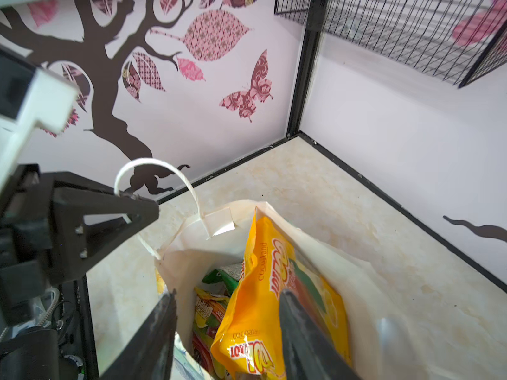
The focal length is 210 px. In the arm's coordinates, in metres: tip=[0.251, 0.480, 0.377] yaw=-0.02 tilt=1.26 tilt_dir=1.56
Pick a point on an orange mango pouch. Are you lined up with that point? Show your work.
Orange mango pouch: pixel (246, 346)
Where the gripper would land, going straight down: (230, 349)
Offset right in the picture ≈ 0.013 m
Offset up in the picture ≈ 0.000 m
Picture right, in the arm's axes = (cos(yaw), sin(yaw)) = (cos(-0.02), sin(-0.02)) = (1.000, -0.020)
Picture up, in the arm's axes = (-sin(yaw), cos(yaw)) = (0.020, 1.000)
Move = offset right × picture right + offset up × picture up = 0.013 × (1.000, -0.020) + 0.000 × (0.020, 1.000) = (0.013, 0.000) m
New position = tip + move = (0.251, 0.480) + (0.013, 0.000) = (0.264, 0.480) m
Distance to move = √(0.013² + 0.000²) = 0.013 m
Lined up (within 0.02 m)? 0.013 < 0.02, so yes
